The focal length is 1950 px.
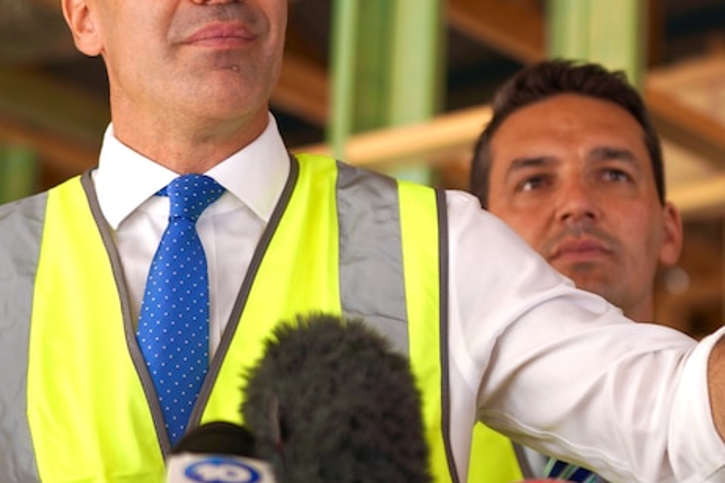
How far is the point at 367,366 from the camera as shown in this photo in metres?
1.23

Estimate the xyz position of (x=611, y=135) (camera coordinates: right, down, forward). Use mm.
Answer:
(356, -152, 2786)

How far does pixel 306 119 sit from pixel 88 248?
5302mm

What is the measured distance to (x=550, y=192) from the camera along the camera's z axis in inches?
108

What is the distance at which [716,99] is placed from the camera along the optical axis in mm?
5036

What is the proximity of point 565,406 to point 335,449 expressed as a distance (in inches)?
26.7

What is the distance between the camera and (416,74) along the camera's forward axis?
11.8 feet

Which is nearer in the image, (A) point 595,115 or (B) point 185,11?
(B) point 185,11

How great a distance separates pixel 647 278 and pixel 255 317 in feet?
3.09

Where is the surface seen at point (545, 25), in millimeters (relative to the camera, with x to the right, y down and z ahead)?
(505, -596, 5377)

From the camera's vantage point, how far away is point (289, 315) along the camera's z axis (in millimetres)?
1937

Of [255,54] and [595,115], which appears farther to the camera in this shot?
[595,115]

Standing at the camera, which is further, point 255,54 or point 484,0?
point 484,0

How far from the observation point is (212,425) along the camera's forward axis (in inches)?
47.6

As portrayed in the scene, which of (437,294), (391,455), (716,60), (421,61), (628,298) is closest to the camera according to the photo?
(391,455)

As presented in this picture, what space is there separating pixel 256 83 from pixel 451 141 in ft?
4.50

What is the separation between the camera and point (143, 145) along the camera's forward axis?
2072 millimetres

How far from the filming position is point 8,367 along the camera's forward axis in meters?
1.95

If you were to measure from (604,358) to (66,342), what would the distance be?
1.78 ft

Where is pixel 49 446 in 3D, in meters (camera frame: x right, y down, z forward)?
(-0.30, 0.20, 1.89)

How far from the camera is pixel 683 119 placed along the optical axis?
327cm

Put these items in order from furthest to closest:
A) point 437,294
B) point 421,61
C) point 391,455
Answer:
point 421,61 > point 437,294 > point 391,455

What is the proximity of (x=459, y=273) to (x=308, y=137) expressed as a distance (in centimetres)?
544
